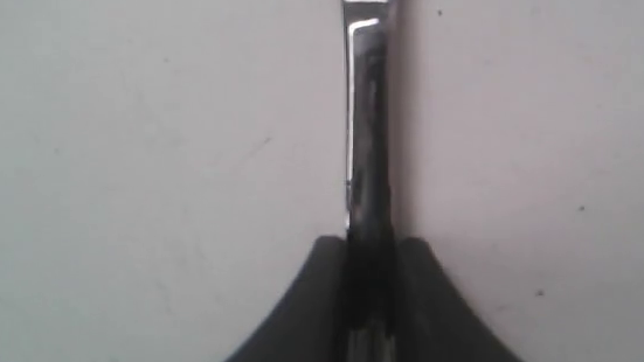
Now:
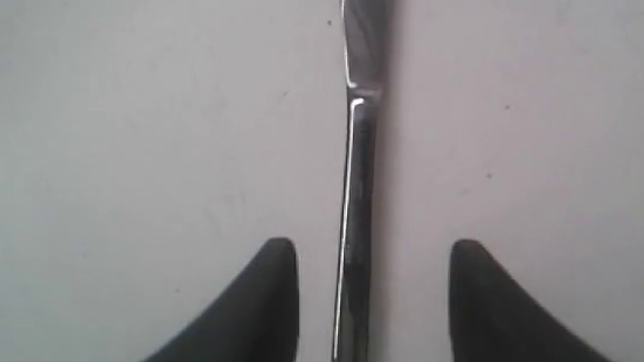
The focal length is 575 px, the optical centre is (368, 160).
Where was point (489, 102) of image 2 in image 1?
[561, 162]
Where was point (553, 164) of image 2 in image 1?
[639, 262]
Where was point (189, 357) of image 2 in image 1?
on the gripper
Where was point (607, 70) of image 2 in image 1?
out of view
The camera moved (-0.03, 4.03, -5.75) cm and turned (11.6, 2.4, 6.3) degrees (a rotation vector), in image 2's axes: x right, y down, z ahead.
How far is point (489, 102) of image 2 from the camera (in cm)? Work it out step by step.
Same point in image 1: (561, 162)
Lens distortion: small
With the camera's turn undone = (561, 162) rotated by (-11.6, -2.4, -6.3) degrees = (543, 259)
Disparity in y = 259 - 102 = 157 px
Pixels from centre = 259 - 160 = 99 px
Depth = (focal length × move down - pixels from centre × move ahead) / disparity = (575 × 4.03 - 99 × (-5.75)) / 157 = (2317.25 - (-569.25)) / 157 = 2886.5 / 157 = 18.4 cm
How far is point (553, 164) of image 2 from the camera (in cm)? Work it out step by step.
Same point in image 1: (639, 262)
Lens distortion: small
With the camera's turn undone = (639, 262) rotated by (-11.6, -2.4, -6.3) degrees = (640, 354)
Disparity in y = 354 - 164 = 190 px
Pixels from centre = 354 - 160 = 194 px
Depth = (focal length × move down - pixels from centre × move ahead) / disparity = (575 × 4.03 - 194 × (-5.75)) / 190 = (2317.25 - (-1115.5)) / 190 = 3432.75 / 190 = 18.1 cm
